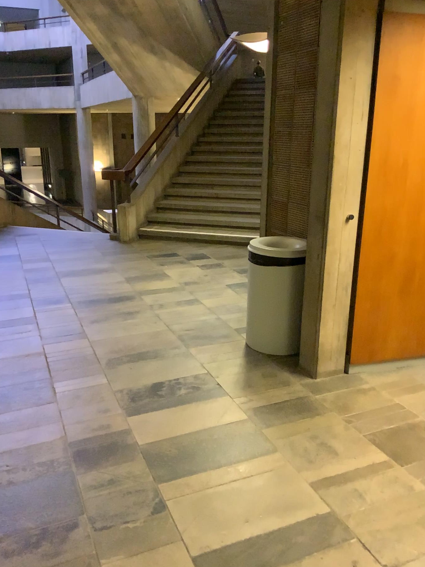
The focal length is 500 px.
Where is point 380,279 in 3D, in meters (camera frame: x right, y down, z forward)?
(1.01, -0.03, 2.98)

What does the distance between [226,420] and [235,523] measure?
2.36ft

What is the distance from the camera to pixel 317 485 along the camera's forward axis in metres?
2.12

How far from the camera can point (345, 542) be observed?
6.04ft

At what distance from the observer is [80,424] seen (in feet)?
8.31

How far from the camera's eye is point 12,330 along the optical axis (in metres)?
3.69

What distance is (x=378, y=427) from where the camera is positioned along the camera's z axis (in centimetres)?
254

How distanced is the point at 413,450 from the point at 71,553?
5.15 ft

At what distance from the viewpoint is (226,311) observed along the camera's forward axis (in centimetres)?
414

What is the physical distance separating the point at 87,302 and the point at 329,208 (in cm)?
236

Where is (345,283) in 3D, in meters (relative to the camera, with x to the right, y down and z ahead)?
(0.79, 0.00, 2.93)

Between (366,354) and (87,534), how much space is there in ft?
6.48

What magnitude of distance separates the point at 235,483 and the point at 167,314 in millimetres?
2054

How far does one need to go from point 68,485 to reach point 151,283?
2.82 meters

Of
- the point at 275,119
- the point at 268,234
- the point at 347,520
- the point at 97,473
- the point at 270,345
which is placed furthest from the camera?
the point at 268,234

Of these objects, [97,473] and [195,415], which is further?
[195,415]

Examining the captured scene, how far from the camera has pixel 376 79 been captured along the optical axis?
8.71 feet

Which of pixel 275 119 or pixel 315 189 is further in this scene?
pixel 275 119

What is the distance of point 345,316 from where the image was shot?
301 centimetres

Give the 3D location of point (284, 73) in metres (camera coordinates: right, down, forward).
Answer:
(0.52, -1.52, 3.57)

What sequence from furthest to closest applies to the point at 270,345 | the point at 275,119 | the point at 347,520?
the point at 275,119
the point at 270,345
the point at 347,520

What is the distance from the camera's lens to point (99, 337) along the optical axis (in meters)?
3.57

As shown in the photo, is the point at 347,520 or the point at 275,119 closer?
the point at 347,520
